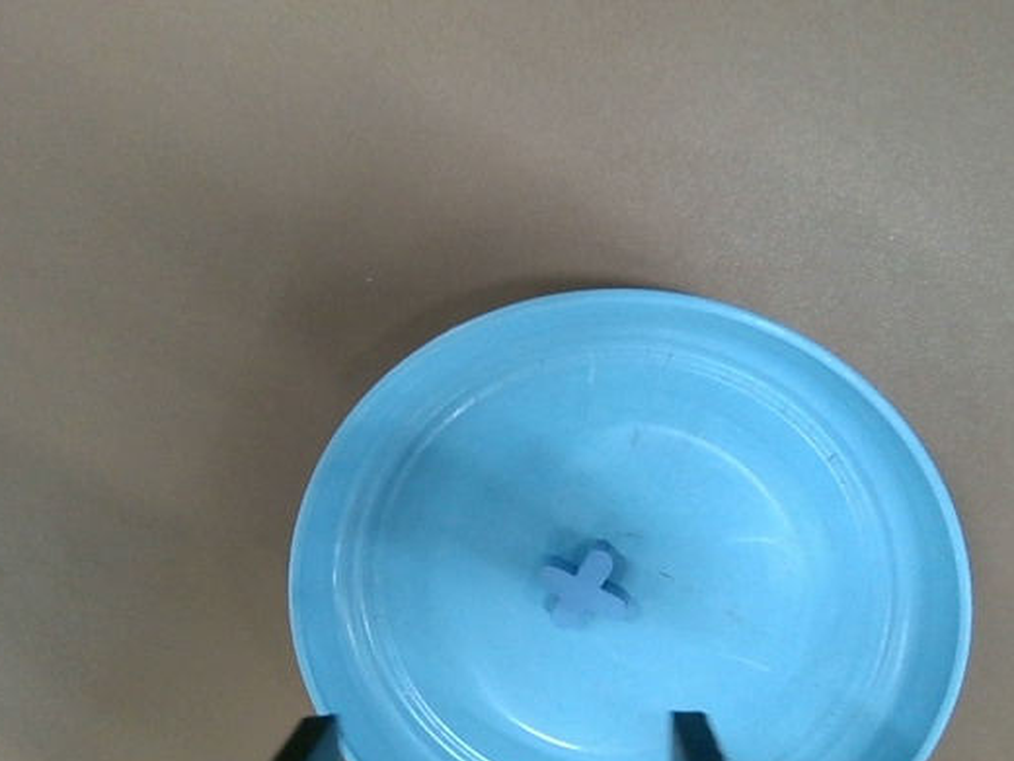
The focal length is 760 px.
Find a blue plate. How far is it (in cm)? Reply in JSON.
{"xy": [617, 508], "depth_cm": 22.8}
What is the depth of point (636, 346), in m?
0.21
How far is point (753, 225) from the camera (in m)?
0.21
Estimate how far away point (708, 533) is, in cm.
22.7
